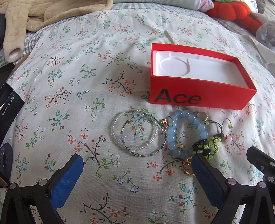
[INFO] viewer distance to the point at (106, 112): 0.190 metres
[INFO] range the open red box at pixel (197, 98) to the point at (100, 131): 0.151 metres
[INFO] the open red box at pixel (197, 98) z distance from camera: 0.173 metres
[INFO] the point at (126, 107) depth from viewpoint: 0.196 metres
